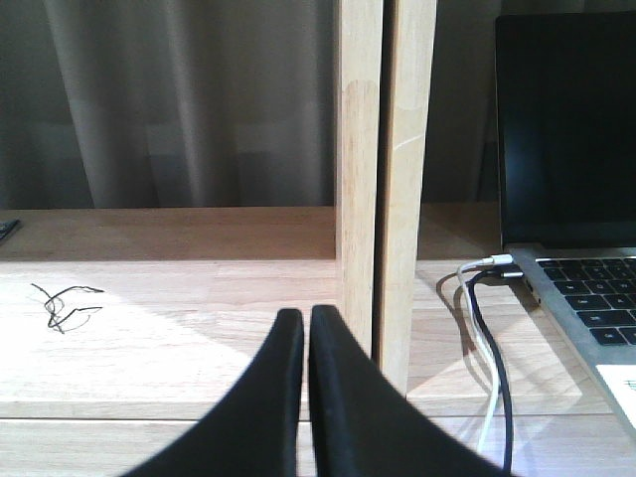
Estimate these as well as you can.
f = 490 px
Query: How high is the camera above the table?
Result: 9.5 in
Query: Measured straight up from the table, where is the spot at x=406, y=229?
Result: 4.7 in
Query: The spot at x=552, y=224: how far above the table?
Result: 1.2 in
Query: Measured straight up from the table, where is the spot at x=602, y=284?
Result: 0.6 in
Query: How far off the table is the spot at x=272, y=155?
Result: 1.4 in
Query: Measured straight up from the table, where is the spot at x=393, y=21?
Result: 8.8 in
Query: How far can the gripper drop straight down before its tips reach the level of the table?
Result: 6.4 in
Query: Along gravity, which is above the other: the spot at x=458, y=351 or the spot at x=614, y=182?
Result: the spot at x=614, y=182
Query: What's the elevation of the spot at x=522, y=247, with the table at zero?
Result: 0.7 in
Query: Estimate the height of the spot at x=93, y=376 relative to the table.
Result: 0.0 in
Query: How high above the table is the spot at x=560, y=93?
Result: 5.6 in
